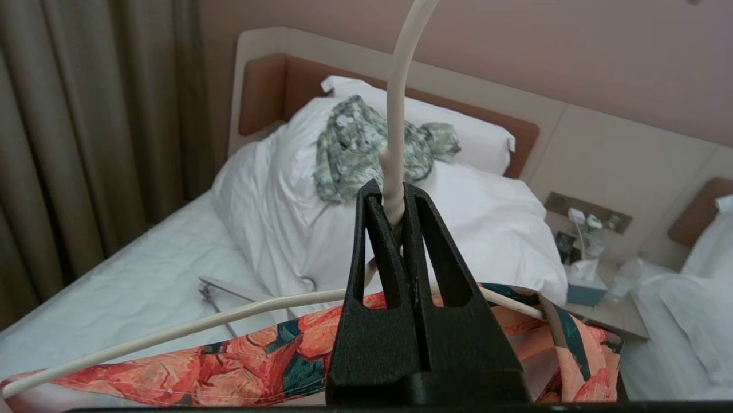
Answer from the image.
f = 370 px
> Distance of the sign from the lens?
not found
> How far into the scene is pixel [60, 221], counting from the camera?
1.41 m
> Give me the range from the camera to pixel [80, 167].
1.42 m
